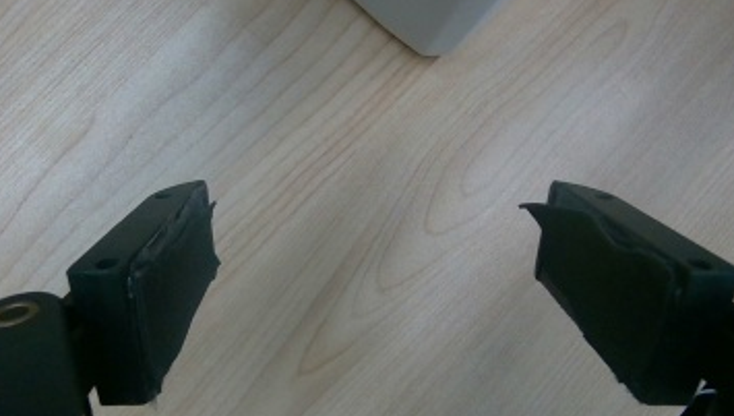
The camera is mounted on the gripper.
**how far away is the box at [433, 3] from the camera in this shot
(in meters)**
Approximately 0.151 m.

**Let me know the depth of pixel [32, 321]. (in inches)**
About 2.5 in from the camera.

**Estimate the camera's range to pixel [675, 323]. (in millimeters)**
It's 72 mm away.

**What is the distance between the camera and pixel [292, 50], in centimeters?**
About 18.4 cm from the camera.

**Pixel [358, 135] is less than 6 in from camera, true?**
Nope.

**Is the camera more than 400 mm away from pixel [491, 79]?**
Nope.

